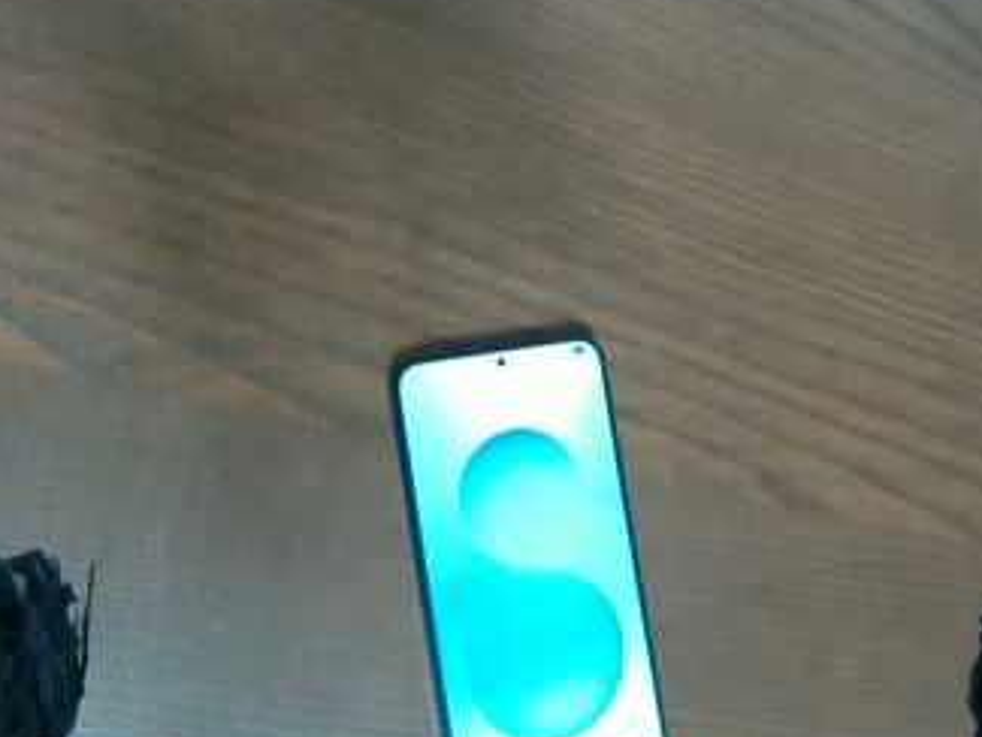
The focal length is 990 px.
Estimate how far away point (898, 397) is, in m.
0.397
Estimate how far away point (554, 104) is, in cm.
36.0
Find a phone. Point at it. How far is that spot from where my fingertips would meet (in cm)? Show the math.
Where the fingertips would meet: pixel (517, 654), depth ≈ 9.5 cm
Phone: pixel (503, 406), depth ≈ 32.6 cm
Forward = object depth − fingertip depth = 32.6 − 9.5 = 23.1 cm
Right of the fingertips ≈ -0.7 cm
Down from the fingertips ≈ -0.1 cm
Total distance = √(forward² + right² + down²) = √(23.1² + (-0.7)² + (-0.1)²) = 23.1 cm
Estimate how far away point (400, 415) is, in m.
0.317
